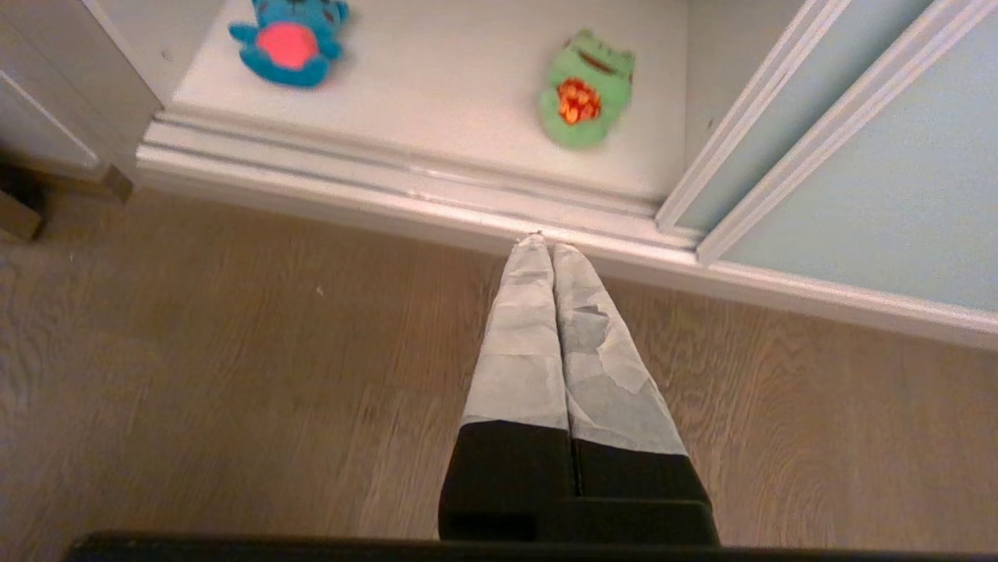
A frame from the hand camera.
Question: Which direction, right or left, gets the green frog plush located at (587,88) over to the blue plush located at (313,24)?
Answer: left

Question: Is the 0.2 meters finger gap wide enough to fit the green frog plush located at (587,88)? Return a boolean.
Answer: true

